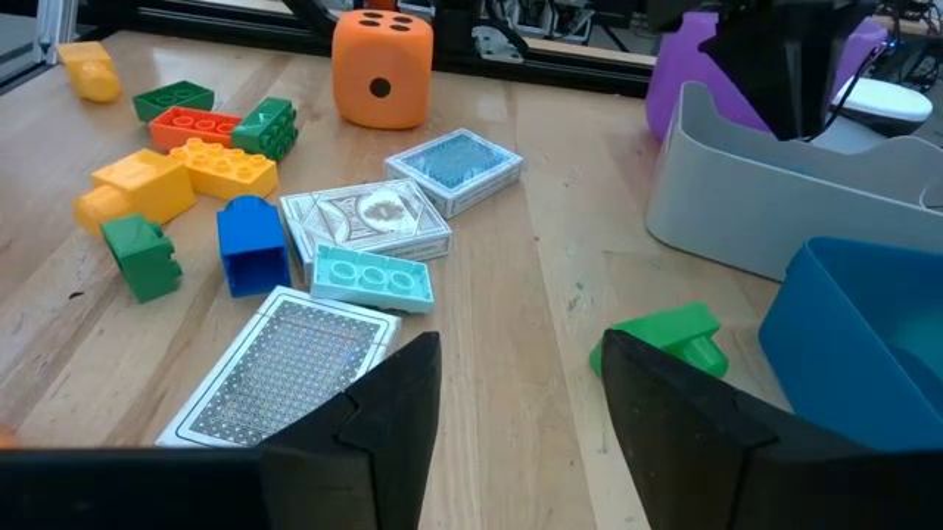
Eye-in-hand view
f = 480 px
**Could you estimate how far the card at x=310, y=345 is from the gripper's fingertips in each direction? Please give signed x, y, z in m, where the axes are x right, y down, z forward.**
(-0.087, 0.018, 0.110)

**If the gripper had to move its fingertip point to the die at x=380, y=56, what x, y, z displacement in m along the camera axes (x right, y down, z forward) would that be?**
(-0.086, -0.186, 0.270)

